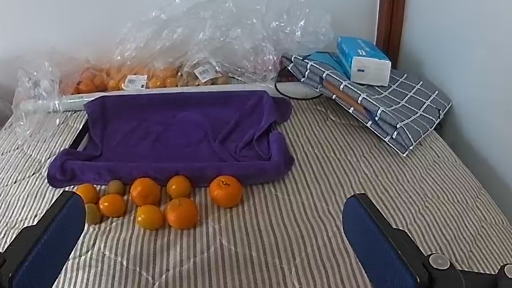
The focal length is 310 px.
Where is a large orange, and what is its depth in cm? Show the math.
Location: (182, 214)
Edge pixels: (164, 213), (198, 213)
Apparent size = 198 - 164 = 34 px
Actual size ≈ 4.1 cm
Depth = focal length · actual size / apparent size = 310 · 4.1 / 34 = 37.4 cm
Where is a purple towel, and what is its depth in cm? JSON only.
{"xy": [198, 135], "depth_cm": 51.7}
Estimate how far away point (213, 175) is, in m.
0.408
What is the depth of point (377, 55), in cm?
55.9
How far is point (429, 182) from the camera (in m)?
0.373
